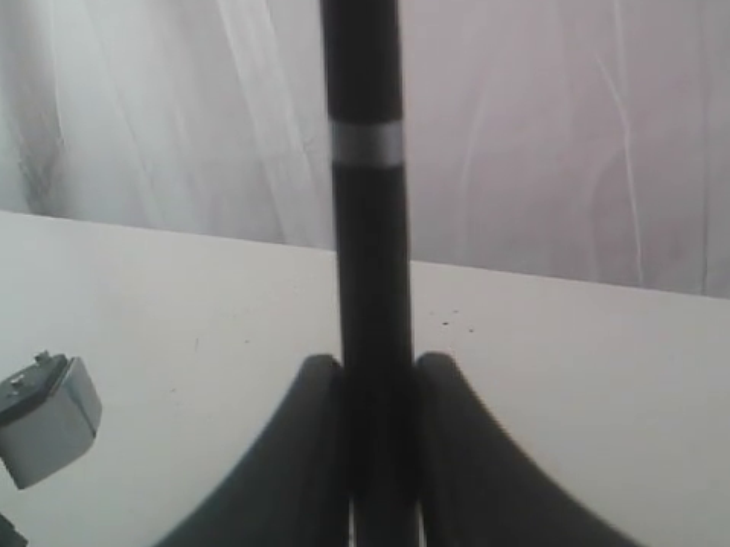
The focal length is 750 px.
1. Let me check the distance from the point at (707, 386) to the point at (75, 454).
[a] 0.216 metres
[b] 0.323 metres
[b]
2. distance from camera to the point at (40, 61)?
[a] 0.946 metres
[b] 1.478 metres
[a]
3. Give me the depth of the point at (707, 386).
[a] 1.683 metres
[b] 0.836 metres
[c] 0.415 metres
[c]
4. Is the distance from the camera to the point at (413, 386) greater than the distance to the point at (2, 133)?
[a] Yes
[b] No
[b]
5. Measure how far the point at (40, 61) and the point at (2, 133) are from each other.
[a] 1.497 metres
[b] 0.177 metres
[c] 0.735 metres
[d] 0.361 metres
[b]
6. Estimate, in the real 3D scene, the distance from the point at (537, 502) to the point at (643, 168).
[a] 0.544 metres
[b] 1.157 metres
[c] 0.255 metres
[a]
